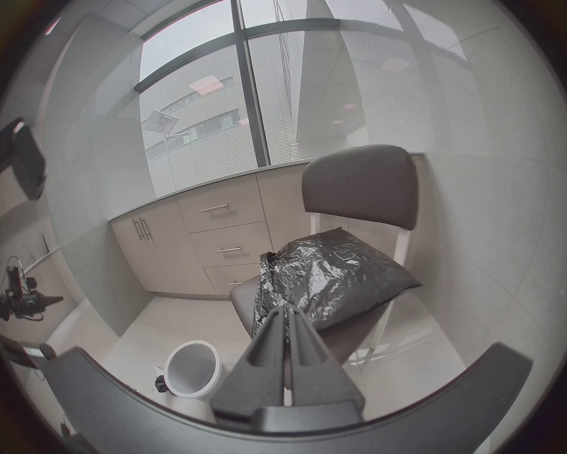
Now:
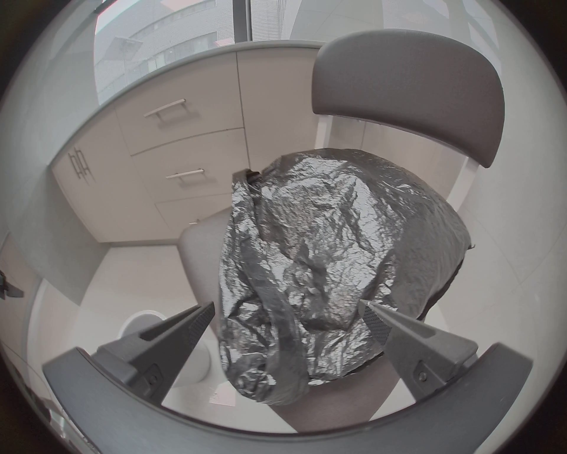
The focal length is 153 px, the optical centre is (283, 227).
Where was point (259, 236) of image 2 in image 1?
[273, 290]
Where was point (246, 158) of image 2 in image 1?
[269, 240]
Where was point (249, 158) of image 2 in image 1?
[271, 240]
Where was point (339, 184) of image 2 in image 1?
[307, 265]
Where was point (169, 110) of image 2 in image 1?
[217, 209]
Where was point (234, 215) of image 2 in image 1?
[261, 280]
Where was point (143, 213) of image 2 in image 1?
[193, 274]
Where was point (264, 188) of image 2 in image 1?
[276, 266]
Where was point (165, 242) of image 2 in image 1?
[207, 297]
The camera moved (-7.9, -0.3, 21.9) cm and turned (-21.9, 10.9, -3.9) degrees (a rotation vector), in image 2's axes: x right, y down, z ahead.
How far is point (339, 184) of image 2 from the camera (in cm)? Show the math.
Match in image 1: (307, 265)
Lens distortion: small
Corrected for the turn = (307, 265) rotated by (21.9, -10.9, 3.9) degrees = (277, 206)
Disparity in x = 277 − 339 = -62 px
Pixels from centre = 277 − 283 = -6 px
Depth = (focal length × move right − pixels from centre × move ahead) / disparity = (153 × (-7.9) − (-6) × 21.9) / (-62) = (-1208.7 − (-131.4)) / (-62) = -1077.3 / (-62) = 17.4 cm
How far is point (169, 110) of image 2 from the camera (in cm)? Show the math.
Match in image 1: (217, 209)
Lens distortion: too large to triangulate
Estimated depth ≈ 31.6 cm
